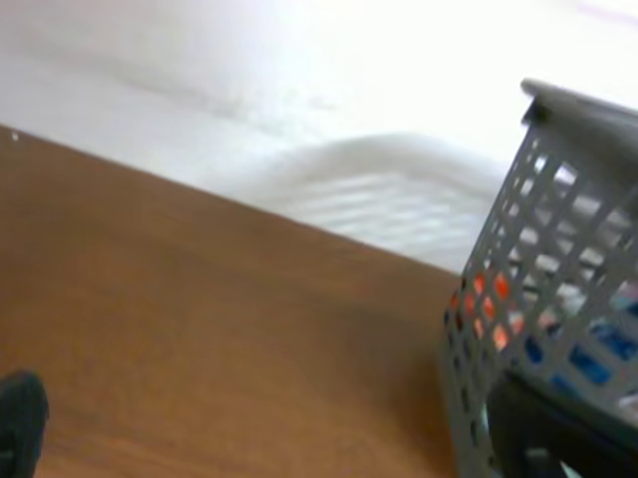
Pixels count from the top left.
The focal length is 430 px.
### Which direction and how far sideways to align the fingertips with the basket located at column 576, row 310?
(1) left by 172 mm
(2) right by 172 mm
(2)

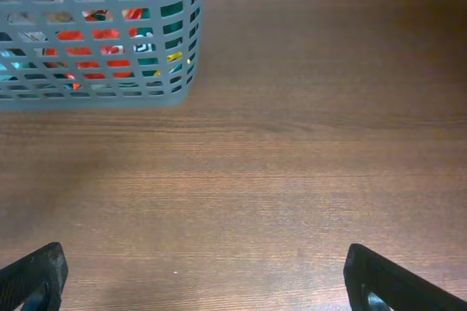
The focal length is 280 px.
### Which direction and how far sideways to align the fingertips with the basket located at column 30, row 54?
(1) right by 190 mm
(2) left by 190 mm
(2)

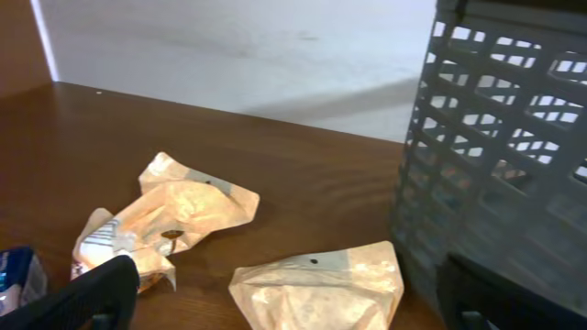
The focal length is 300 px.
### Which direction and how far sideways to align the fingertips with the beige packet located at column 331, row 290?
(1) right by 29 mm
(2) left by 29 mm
(1)

